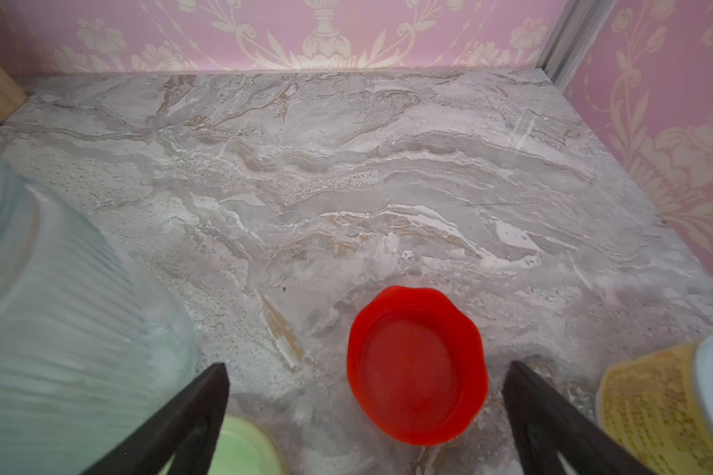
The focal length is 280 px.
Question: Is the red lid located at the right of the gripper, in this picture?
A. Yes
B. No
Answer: A. Yes

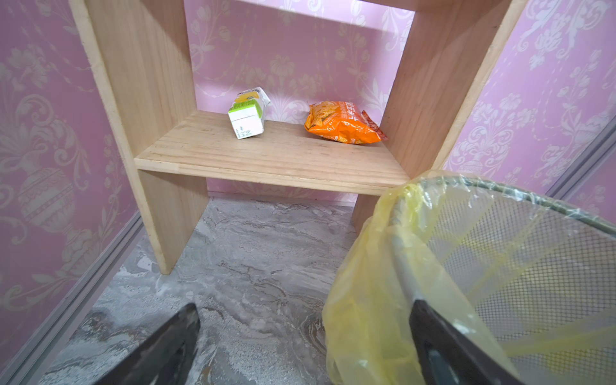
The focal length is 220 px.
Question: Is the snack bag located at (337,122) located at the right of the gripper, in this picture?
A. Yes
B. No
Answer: A. Yes

